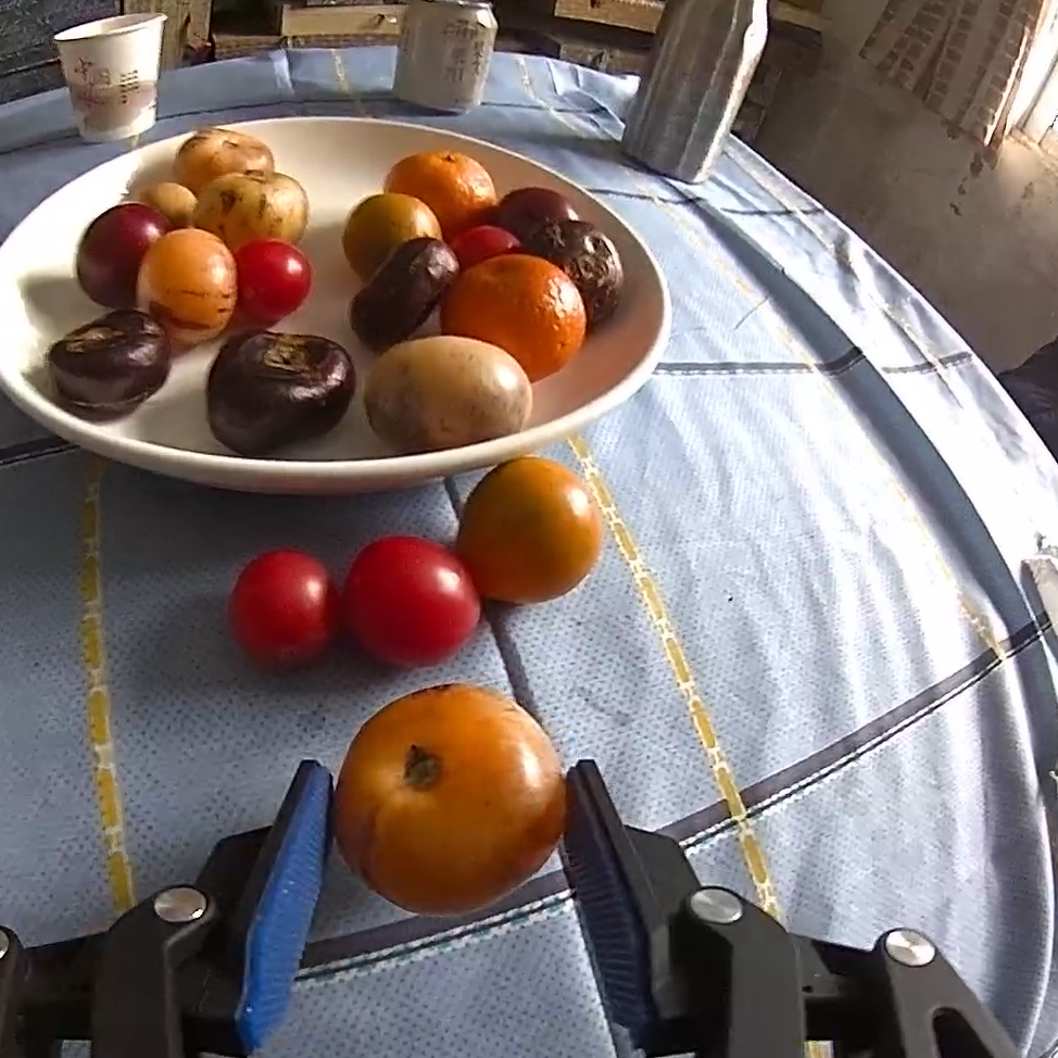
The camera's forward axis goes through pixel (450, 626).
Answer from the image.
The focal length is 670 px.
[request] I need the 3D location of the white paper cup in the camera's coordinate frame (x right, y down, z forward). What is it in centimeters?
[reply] [-20.2, -32.5, 29.4]
